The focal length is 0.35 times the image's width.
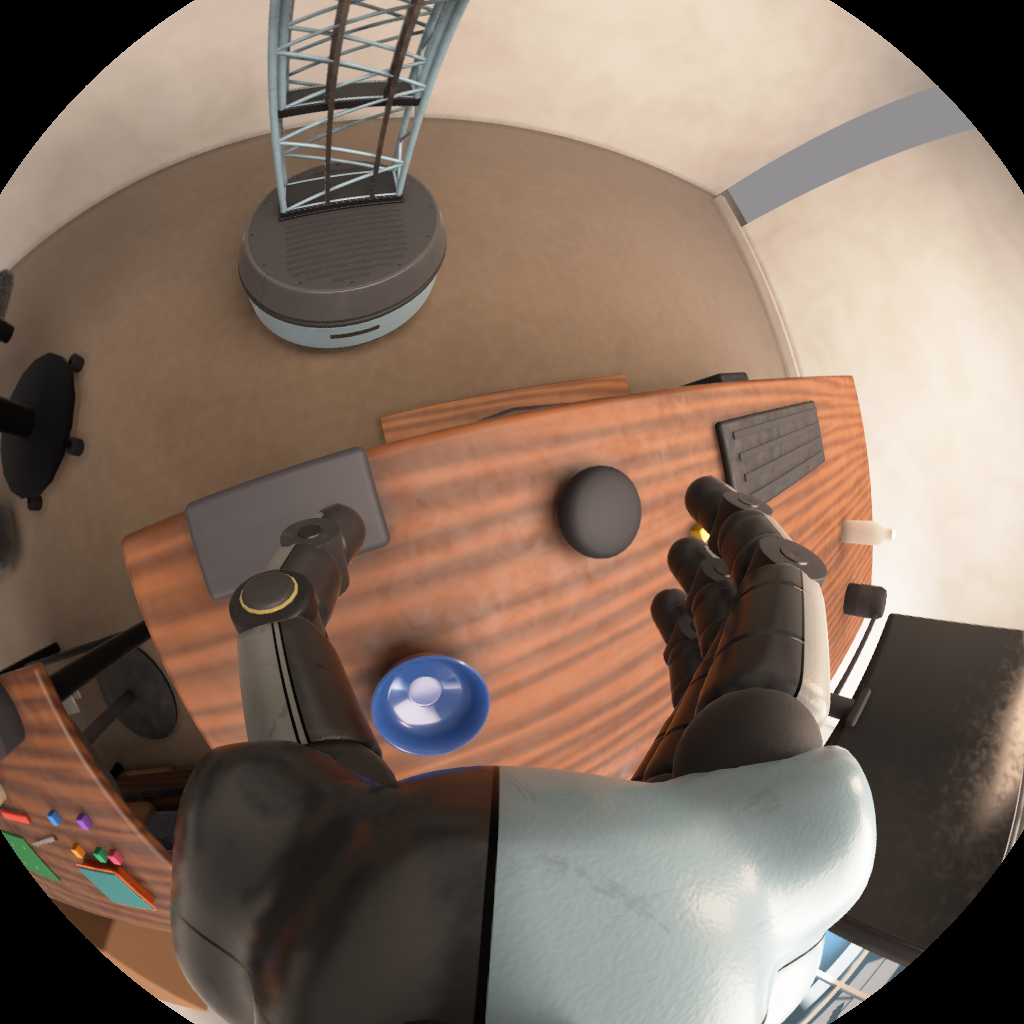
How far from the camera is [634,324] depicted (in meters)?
1.378

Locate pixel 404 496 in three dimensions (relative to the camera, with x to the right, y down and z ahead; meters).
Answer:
(-0.098, -0.014, 0.322)

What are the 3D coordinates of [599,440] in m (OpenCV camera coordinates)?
(0.101, -0.082, 0.404)

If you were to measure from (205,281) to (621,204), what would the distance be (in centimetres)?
195.3

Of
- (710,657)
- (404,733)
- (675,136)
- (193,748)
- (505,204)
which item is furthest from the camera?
(675,136)

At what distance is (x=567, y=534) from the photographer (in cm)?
35.7

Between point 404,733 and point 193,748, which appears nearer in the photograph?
point 404,733

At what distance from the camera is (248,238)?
55.6 centimetres

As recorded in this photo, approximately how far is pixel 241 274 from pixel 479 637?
1.041 metres

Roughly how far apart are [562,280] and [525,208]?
1.337ft

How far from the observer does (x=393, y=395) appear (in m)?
1.013

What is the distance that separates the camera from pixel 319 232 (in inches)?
24.80

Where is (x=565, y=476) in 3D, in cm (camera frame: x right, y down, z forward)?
(5.7, -3.8, 38.6)

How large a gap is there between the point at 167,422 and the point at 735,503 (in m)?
1.311

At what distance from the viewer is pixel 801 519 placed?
2.071 feet

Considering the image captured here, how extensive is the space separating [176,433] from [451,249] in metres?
1.112

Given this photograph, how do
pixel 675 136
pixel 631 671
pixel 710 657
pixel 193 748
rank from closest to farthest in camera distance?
pixel 710 657, pixel 631 671, pixel 193 748, pixel 675 136

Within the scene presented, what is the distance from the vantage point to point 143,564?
21.7cm

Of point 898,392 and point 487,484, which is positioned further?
point 898,392

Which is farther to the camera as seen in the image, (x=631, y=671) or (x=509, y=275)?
(x=509, y=275)

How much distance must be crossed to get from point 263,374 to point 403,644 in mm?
988

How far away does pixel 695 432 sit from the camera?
472 millimetres

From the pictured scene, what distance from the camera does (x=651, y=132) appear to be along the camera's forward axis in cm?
120.6
